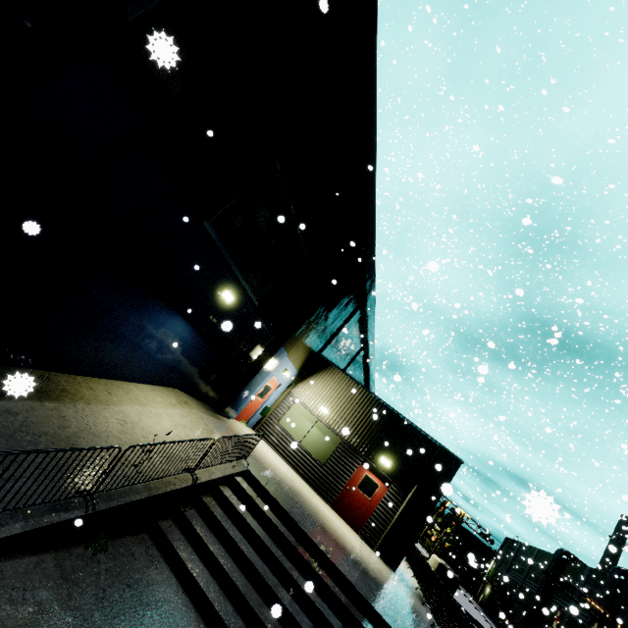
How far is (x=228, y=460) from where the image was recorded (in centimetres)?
758

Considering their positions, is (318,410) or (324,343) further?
(324,343)

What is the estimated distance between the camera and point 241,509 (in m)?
7.24

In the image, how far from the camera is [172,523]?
6188mm

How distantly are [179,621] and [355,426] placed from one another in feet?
35.8

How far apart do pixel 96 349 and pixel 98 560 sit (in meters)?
4.18

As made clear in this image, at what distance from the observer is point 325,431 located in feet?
49.5

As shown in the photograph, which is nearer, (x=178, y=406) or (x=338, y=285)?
(x=178, y=406)

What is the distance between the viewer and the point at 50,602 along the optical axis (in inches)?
140

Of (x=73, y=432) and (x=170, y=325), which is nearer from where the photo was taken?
(x=73, y=432)

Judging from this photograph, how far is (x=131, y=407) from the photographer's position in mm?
7359

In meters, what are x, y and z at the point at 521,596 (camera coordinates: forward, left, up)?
(8.47, -5.60, -7.61)

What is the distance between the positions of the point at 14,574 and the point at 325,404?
1275cm

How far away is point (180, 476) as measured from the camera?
6.32 m

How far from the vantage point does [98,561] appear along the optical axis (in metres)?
4.50

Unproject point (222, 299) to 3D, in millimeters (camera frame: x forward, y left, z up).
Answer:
(9391, 2744, 426)

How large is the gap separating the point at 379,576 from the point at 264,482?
4.89 metres

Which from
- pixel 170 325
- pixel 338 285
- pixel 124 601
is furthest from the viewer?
pixel 338 285

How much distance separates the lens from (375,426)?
14695 mm

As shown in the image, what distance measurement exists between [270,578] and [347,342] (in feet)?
47.5

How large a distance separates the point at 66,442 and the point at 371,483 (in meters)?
12.0

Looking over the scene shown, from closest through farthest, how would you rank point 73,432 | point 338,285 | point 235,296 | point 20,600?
point 20,600 < point 73,432 < point 235,296 < point 338,285

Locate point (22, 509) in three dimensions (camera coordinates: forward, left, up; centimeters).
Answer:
(384, 357, -240)
